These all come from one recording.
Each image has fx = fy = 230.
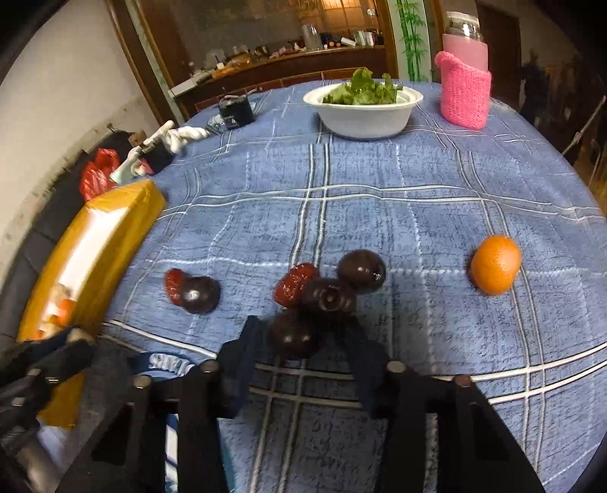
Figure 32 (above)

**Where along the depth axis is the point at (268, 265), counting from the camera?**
approximately 6 inches

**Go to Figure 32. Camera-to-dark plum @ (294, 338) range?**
approximately 4 inches

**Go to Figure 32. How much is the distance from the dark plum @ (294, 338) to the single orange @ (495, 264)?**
approximately 5 inches

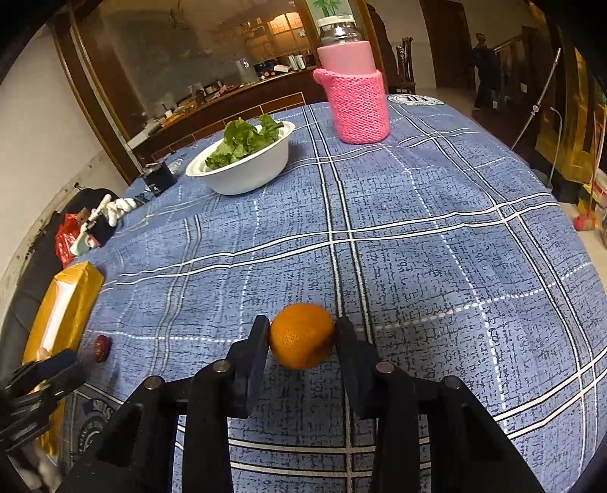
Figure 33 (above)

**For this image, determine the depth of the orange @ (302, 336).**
approximately 4 inches

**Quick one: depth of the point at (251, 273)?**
approximately 7 inches

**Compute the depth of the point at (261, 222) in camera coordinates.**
approximately 9 inches

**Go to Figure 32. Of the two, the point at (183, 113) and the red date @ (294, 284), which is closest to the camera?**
the red date @ (294, 284)

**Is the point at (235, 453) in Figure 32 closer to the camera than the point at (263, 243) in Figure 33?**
yes

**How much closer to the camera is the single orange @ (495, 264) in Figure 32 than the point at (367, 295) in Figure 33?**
2 inches

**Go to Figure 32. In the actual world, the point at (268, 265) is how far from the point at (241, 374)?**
approximately 4 inches

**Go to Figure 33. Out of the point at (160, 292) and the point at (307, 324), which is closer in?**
the point at (307, 324)

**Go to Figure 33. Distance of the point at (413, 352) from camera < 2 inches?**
no

